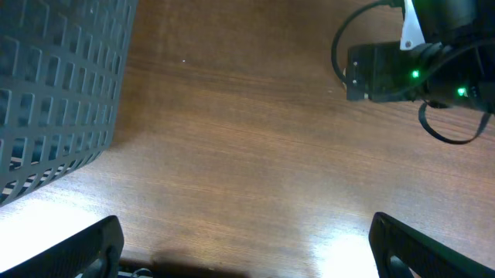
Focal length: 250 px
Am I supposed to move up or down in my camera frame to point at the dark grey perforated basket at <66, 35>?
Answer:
Up from the camera's view.
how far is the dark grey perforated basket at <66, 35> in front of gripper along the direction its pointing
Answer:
Approx. 177 mm.
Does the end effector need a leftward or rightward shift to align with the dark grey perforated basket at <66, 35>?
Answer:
Should be left.
